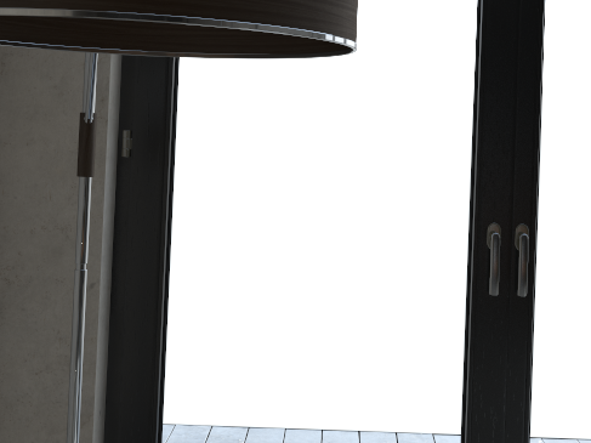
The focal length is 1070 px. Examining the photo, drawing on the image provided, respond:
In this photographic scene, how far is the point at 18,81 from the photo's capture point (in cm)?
299

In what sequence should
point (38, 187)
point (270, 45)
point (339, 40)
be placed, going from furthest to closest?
1. point (38, 187)
2. point (270, 45)
3. point (339, 40)

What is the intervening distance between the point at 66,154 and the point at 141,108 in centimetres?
26

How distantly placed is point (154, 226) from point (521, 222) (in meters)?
1.06

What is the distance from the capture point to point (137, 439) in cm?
319

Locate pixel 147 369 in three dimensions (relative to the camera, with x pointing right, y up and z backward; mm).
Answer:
(-421, -418, -3174)

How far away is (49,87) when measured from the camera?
299 cm

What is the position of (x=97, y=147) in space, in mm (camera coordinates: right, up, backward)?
(-544, 207, -2995)

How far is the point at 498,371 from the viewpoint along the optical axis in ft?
10.3

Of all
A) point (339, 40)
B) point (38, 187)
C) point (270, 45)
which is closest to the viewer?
point (339, 40)

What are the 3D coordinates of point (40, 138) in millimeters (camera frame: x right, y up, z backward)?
(-700, 230, -2999)

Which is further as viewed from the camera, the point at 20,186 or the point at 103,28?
the point at 20,186

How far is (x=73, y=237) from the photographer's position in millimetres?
3017

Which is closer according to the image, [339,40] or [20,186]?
[339,40]

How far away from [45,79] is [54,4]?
2.02 meters

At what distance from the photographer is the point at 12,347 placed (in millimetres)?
3050

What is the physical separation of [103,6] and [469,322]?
2.28m

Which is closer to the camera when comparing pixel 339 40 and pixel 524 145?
pixel 339 40

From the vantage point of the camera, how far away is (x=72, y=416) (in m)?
2.69

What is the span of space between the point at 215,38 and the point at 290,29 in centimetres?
47

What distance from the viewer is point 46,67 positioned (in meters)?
2.98

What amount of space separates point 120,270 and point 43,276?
0.76 feet

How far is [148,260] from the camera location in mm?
3148
